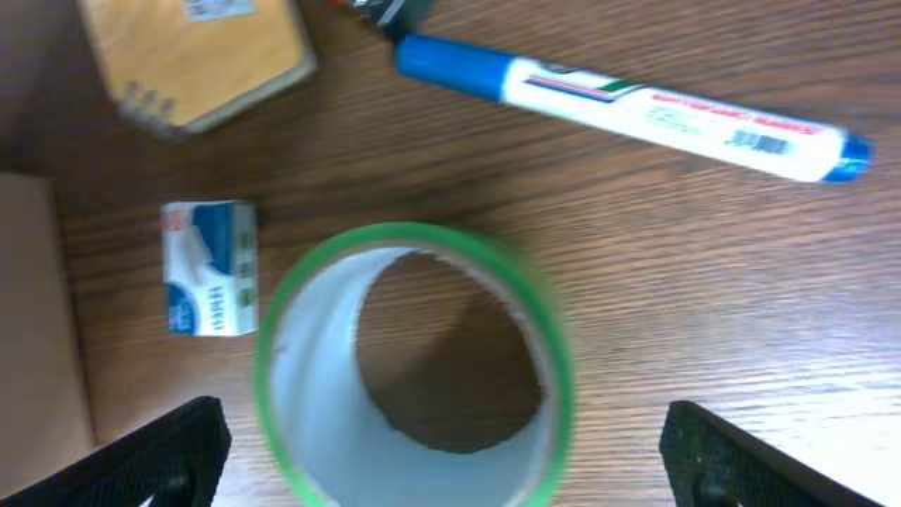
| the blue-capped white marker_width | 15mm |
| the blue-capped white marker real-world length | 140mm |
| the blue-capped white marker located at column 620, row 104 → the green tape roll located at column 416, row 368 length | 113mm |
